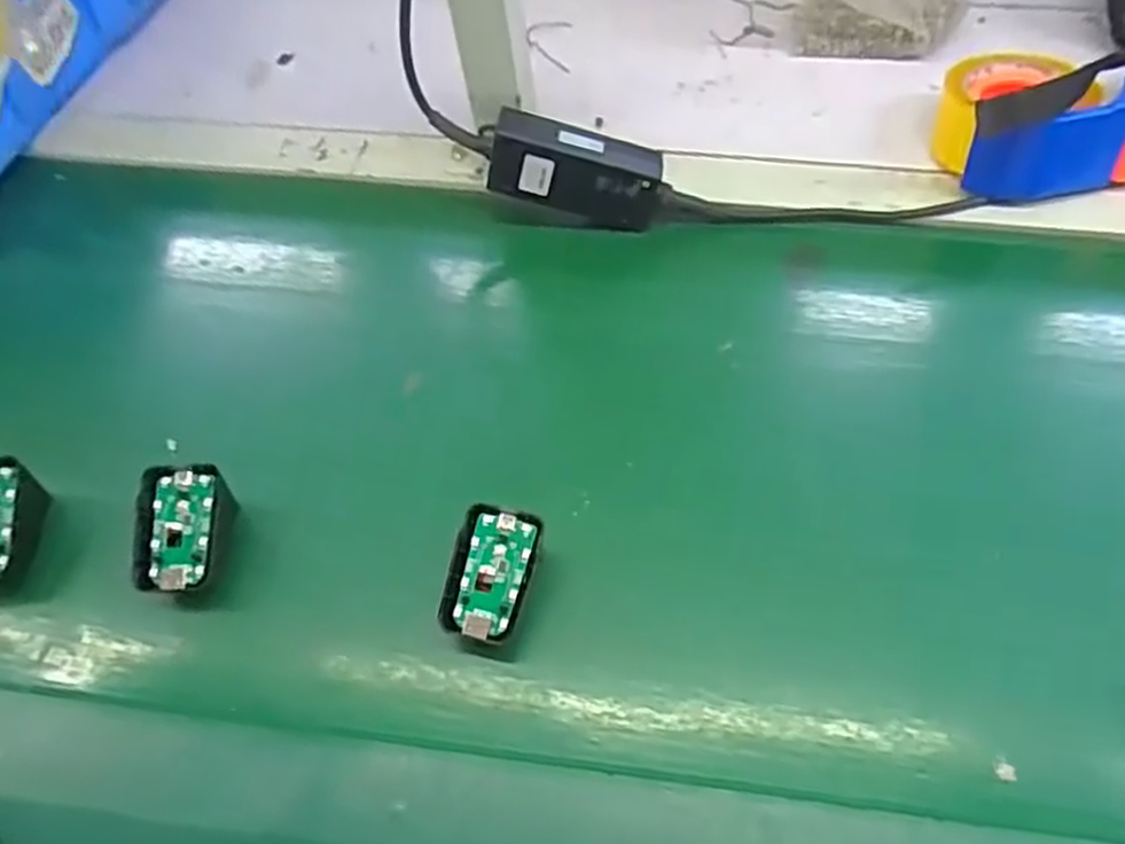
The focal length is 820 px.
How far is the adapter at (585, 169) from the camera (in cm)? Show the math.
Edge pixels: (491, 147), (661, 198)
Actual size ≈ 12.3 cm
Apparent size = √((661 − 491)² + (198 − 147)²) = 177 px
Distance from the camera = focal length × actual size / apparent size = 820 × 12.3 / 177 = 57.0 cm
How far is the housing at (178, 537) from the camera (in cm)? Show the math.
Edge pixels: (182, 465), (182, 594)
Actual size ≈ 7.1 cm
Apparent size = 594 − 465 = 129 px
Distance from the camera = focal length × actual size / apparent size = 820 × 7.1 / 129 = 45.1 cm
